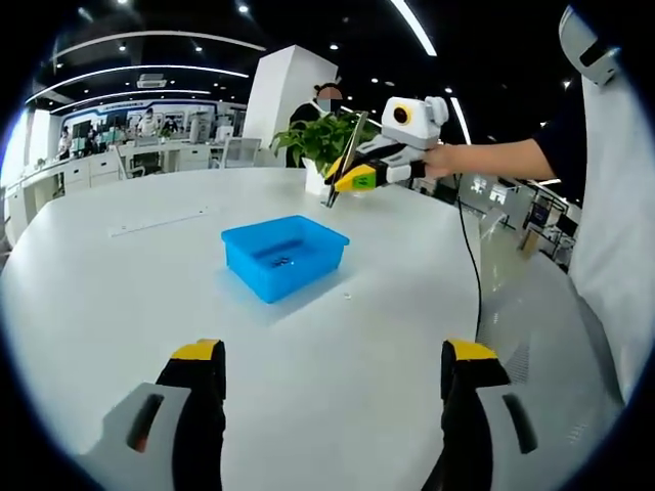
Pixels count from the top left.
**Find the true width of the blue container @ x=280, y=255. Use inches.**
approximately 6.9 inches

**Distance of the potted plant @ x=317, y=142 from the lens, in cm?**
approximately 65.2 centimetres

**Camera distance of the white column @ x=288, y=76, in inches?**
approximately 96.8 inches

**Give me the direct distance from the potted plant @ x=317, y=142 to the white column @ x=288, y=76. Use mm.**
approximately 2925 millimetres

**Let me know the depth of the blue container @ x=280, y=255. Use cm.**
approximately 35.9 centimetres

